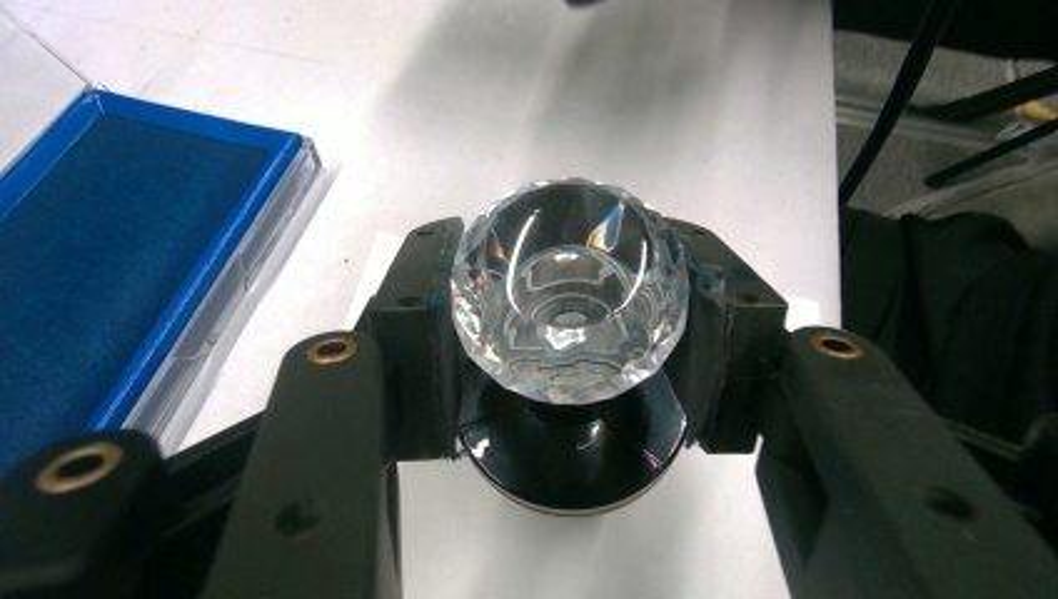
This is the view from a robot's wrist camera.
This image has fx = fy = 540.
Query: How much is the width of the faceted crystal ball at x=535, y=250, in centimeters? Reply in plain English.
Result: Just about 3.9 centimeters.
